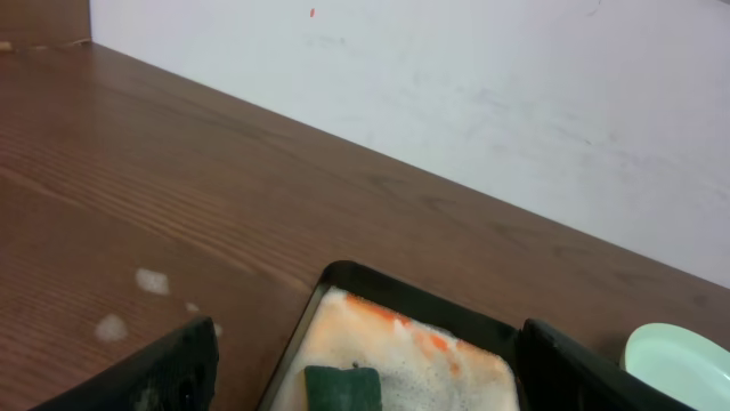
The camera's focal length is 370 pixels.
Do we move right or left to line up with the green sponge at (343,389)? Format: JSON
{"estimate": "left"}
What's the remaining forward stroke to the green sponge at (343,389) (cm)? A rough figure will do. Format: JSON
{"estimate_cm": 8}
